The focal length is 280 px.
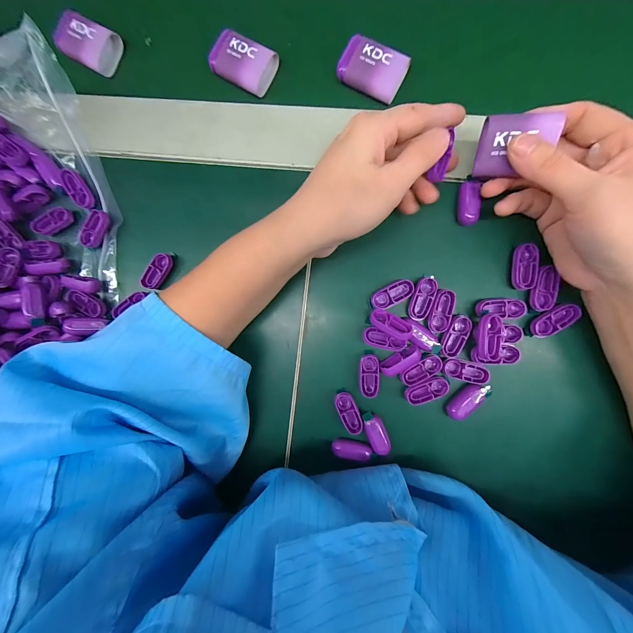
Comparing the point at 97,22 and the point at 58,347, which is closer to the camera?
the point at 58,347

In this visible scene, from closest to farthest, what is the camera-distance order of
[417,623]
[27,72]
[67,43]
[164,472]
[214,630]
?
[214,630], [417,623], [164,472], [27,72], [67,43]

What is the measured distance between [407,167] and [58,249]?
29.4 centimetres

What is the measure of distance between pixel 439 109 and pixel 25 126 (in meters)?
0.328

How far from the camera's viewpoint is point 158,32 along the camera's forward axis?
0.819 feet

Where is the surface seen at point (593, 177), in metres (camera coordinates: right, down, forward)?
(0.151, -0.076, 0.154)

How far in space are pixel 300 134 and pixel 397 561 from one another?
29.0 centimetres

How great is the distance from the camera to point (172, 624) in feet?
0.352

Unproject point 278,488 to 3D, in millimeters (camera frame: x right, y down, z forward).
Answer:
(-23, 104, 171)

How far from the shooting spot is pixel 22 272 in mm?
243

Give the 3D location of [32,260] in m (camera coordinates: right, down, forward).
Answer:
(-0.244, -0.048, 0.243)

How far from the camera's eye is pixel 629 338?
7.13 inches

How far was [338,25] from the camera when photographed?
23.6 centimetres

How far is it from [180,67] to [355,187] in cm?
23.2

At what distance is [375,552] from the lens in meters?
0.143

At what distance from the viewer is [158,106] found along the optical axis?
0.230 meters

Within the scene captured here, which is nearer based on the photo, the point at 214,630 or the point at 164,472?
the point at 214,630

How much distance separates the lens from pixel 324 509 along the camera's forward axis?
16.3 cm

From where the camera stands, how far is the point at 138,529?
14.7cm

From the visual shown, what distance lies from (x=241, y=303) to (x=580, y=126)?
23.7 cm

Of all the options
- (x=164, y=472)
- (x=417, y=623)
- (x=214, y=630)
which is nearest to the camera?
(x=214, y=630)

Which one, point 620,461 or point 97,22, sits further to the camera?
point 97,22
